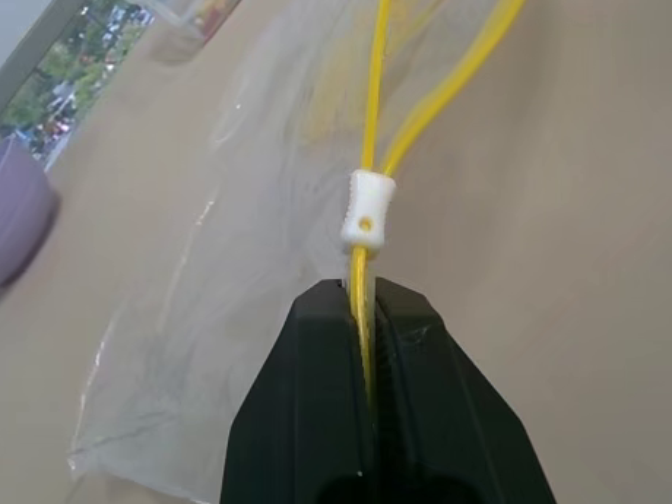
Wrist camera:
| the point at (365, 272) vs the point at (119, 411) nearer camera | The point at (365, 272) |
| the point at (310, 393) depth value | 6.6cm |
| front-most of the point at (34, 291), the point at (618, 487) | The point at (618, 487) |
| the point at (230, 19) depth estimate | 38.7cm |
